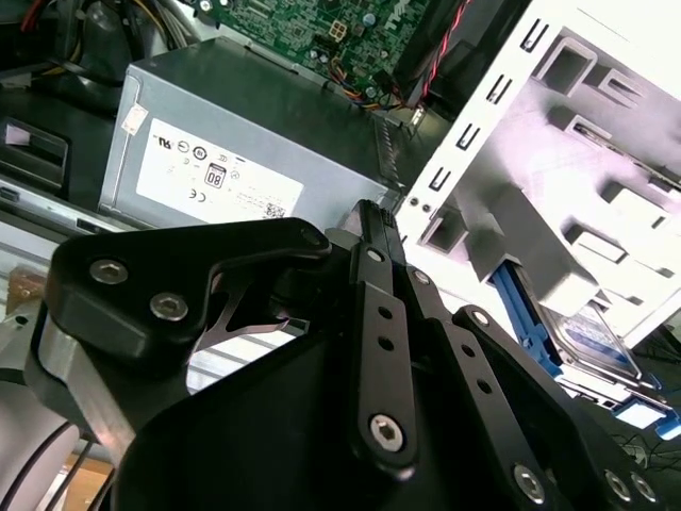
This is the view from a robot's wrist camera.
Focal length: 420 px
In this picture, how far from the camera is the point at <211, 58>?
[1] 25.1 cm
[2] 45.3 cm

[1]

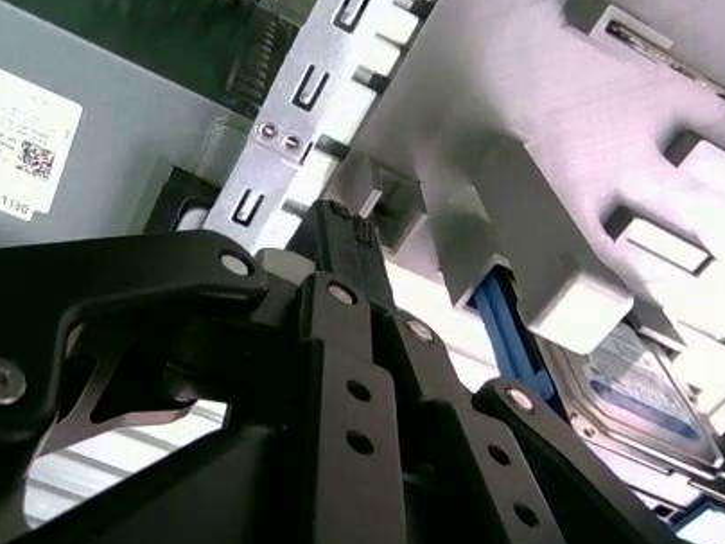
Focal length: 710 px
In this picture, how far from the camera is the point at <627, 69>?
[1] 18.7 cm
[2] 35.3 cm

[2]

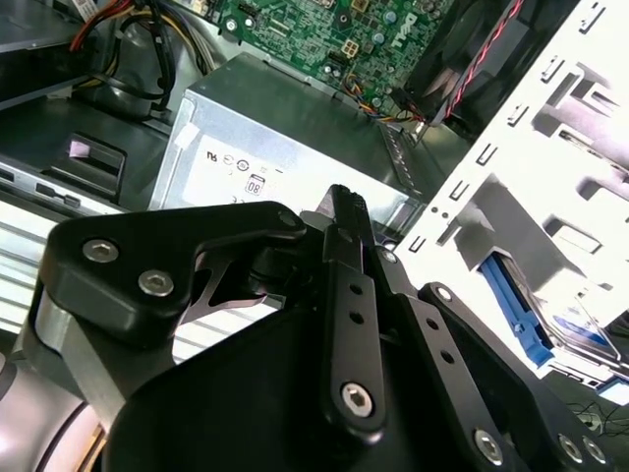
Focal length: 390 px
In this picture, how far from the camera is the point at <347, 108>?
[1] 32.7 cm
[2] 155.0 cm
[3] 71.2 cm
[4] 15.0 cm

[1]

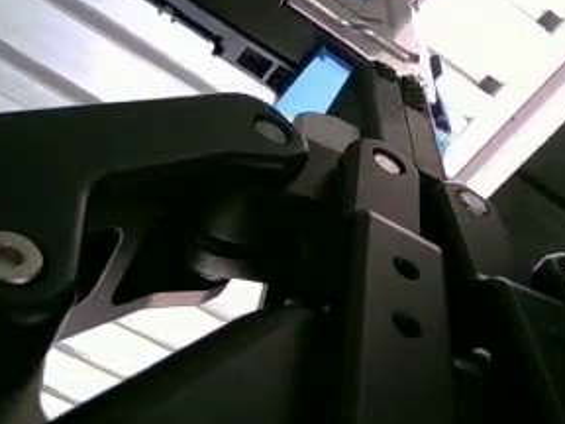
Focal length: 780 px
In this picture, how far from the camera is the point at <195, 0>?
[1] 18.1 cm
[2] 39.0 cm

[1]

